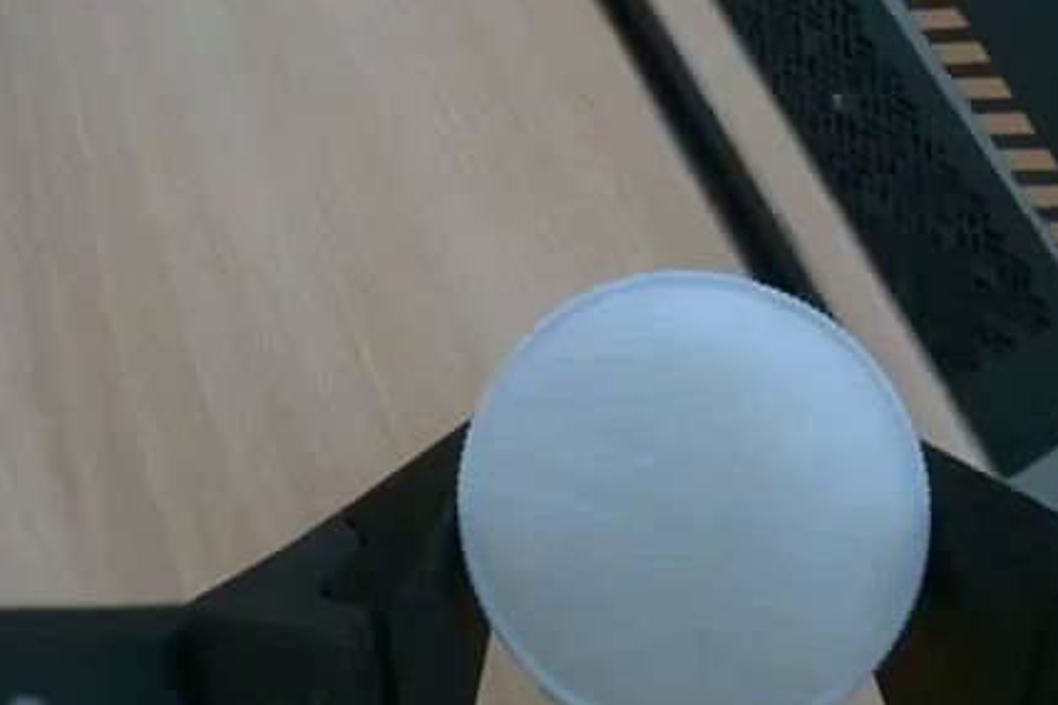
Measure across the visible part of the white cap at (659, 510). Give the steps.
True span ≈ 4.4 cm
Endpoints: (460, 510), (927, 510)
Span in the image = 927 - 460 = 467 px
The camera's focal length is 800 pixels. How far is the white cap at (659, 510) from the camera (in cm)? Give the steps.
Depth = focal length · true span / span in the image = 800 · 4.4 / 467 = 7.5 cm
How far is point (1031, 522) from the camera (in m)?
0.070
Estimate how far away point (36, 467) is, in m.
0.147
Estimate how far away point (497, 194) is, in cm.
16.6
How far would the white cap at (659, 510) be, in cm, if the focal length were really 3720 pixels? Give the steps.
Depth = focal length · true span / span in the image = 3720 · 4.4 / 467 = 35.0 cm
